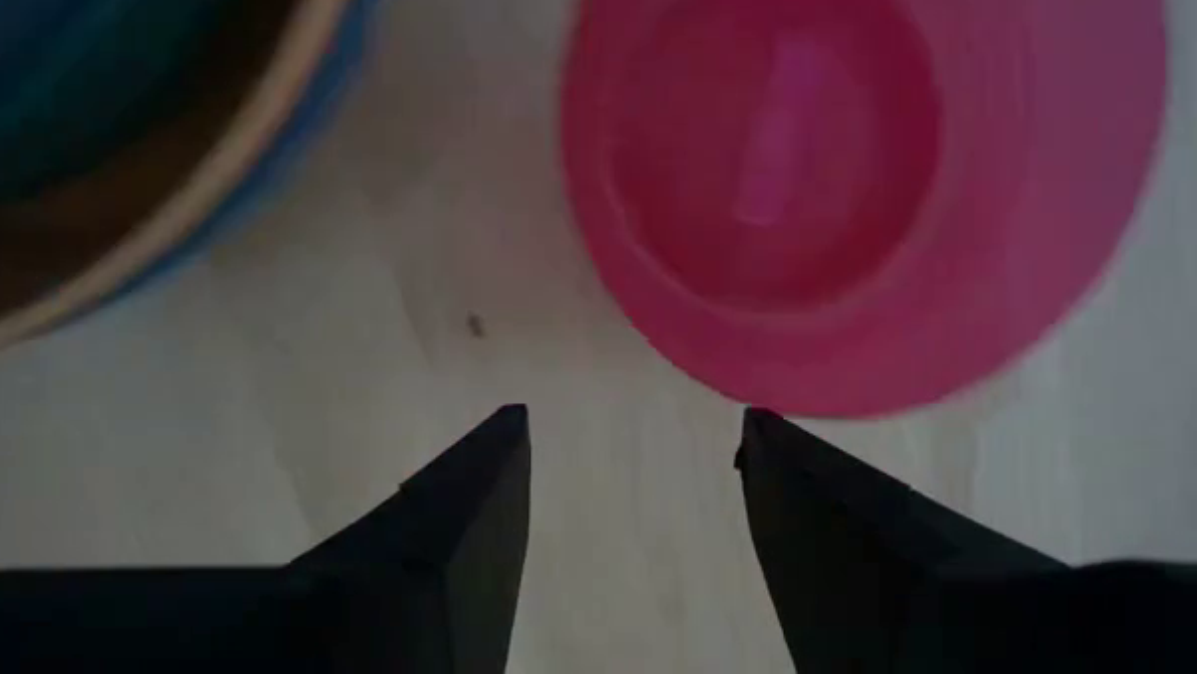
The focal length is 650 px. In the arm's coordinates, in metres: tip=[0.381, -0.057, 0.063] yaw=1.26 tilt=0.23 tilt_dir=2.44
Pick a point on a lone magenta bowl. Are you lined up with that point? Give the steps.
Lone magenta bowl: at (850, 168)
Where the gripper would land: (583, 351)
Gap right in the picture: about 0.070 m
Gap up in the picture: about 0.049 m
Picture right, in the arm's axes = (cos(yaw), sin(yaw)) = (cos(1.26), sin(1.26)) = (0.306, 0.952)
Picture up, in the arm's axes = (-sin(yaw), cos(yaw)) = (-0.952, 0.306)
Move = gap right * picture right + gap up * picture up = 0.070 * (0.306, 0.952) + 0.049 * (-0.952, 0.306) = (-0.025, 0.082) m
Goal = tip + move = (0.381, -0.057) + (-0.025, 0.082) = (0.356, 0.025) m
Length of the move = sqrt((-0.025)^2 + 0.082^2) = 0.086 m
Lined up (within 0.02 m)? 0.086 >= 0.02, so no
